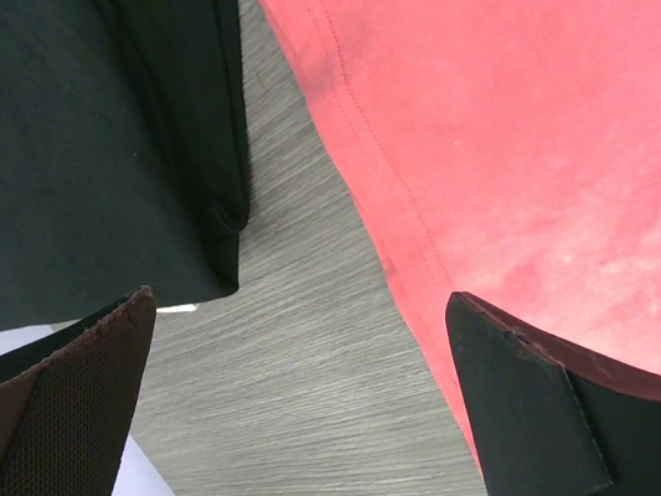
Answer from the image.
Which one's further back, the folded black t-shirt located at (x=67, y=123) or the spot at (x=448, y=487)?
It would be the spot at (x=448, y=487).
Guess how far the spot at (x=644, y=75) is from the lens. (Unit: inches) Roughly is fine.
6 in or so.
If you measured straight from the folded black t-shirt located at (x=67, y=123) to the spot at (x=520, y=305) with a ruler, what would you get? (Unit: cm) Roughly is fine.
The distance is about 21 cm.
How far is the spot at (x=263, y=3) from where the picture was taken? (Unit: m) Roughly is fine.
It's 0.20 m away.
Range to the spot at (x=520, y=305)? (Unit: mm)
It's about 209 mm away.
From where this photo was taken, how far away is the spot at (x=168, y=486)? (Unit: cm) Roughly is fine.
Roughly 40 cm from the viewpoint.
